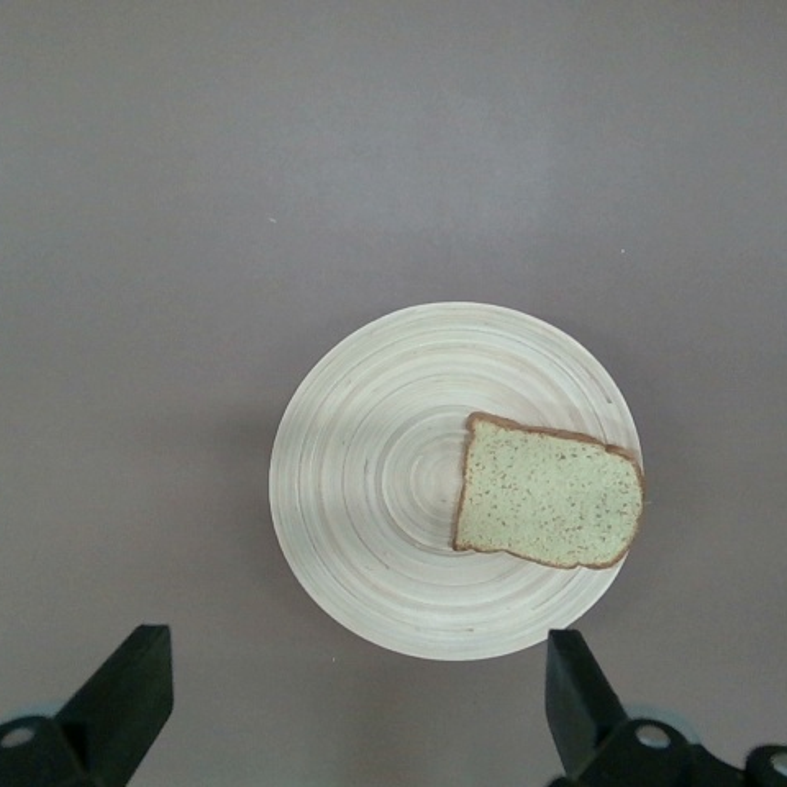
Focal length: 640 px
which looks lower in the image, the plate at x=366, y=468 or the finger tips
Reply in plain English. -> The finger tips are lower in the image.
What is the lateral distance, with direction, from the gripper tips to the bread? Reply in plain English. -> 12.7 cm right, more or less.
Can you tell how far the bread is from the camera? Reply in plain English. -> Looks like 49.6 cm.
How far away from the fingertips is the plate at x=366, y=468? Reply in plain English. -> My estimate: 36.4 cm.
